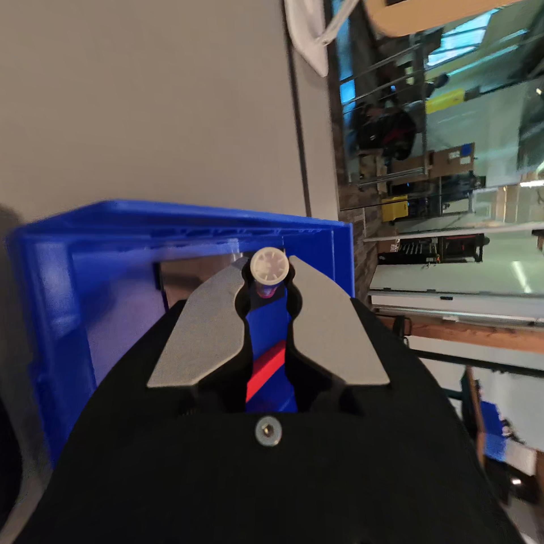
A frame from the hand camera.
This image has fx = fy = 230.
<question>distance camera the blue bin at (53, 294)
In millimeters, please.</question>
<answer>98 millimeters from the camera.</answer>
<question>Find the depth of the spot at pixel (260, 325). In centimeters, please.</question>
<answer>About 30 centimeters.</answer>
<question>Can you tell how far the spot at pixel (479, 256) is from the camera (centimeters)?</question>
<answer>It's 440 centimeters away.</answer>
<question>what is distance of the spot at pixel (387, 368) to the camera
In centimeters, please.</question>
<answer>About 7 centimeters.</answer>
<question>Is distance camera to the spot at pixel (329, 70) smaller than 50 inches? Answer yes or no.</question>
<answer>No.</answer>
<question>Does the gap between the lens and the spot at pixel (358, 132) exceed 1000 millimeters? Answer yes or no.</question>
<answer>Yes.</answer>
